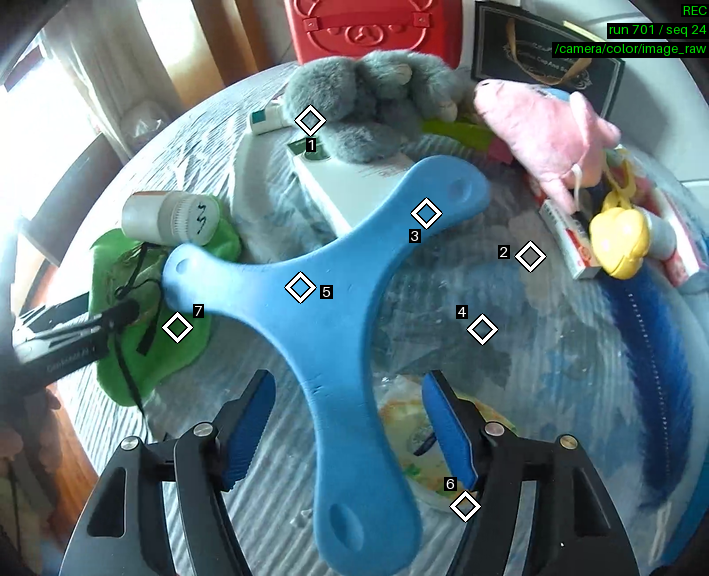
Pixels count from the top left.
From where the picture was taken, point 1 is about 7 inches away.
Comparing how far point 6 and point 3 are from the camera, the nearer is point 6.
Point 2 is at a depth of 7 inches.
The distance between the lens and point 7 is 7 inches.
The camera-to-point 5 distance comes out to 6 inches.
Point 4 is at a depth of 6 inches.
